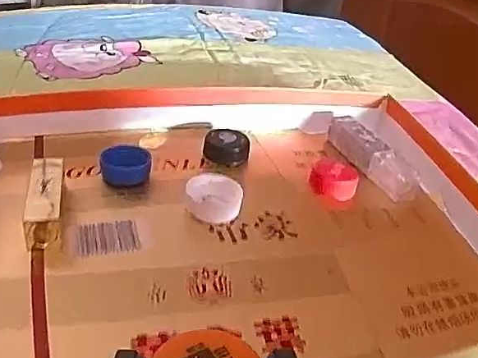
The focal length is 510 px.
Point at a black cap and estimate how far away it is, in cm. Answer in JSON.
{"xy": [226, 147], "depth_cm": 31.4}
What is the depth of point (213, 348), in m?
0.122
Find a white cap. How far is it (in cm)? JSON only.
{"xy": [213, 199], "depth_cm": 26.4}
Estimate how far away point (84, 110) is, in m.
0.316
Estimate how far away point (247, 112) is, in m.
0.348
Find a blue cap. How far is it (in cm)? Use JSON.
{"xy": [124, 162], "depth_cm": 29.0}
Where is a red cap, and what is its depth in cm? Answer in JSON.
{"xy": [333, 178], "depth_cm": 29.6}
